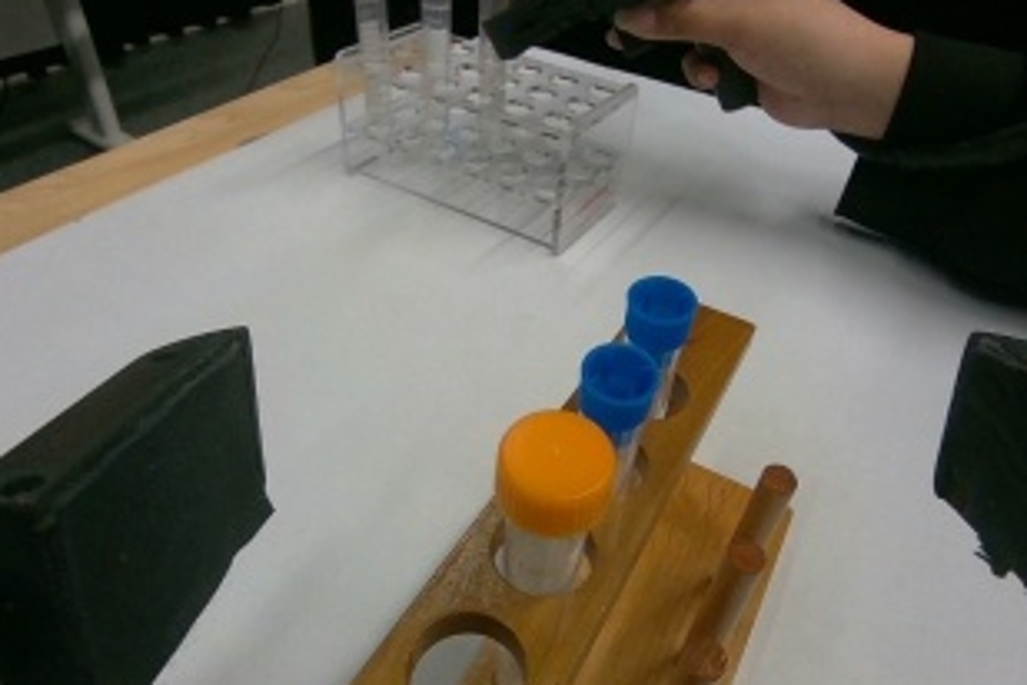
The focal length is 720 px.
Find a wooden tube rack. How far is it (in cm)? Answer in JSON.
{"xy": [623, 646], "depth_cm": 21.6}
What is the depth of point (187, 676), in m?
0.215
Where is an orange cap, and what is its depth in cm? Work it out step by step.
Pixel: (553, 453)
Endpoints: (555, 410), (555, 533)
Span in pixels = 533 - 410 = 123 px
Physical span ≈ 2.2 cm
Distance = focal length × physical span / span in pixels = 720 × 2.2 / 123 = 12.9 cm
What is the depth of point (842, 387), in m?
0.330
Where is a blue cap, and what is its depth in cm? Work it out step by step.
Pixel: (616, 367)
Endpoints: (618, 344), (618, 430)
Span in pixels = 430 - 344 = 86 px
Physical span ≈ 1.8 cm
Distance = focal length × physical span / span in pixels = 720 × 1.8 / 86 = 15.1 cm
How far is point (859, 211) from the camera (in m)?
0.413
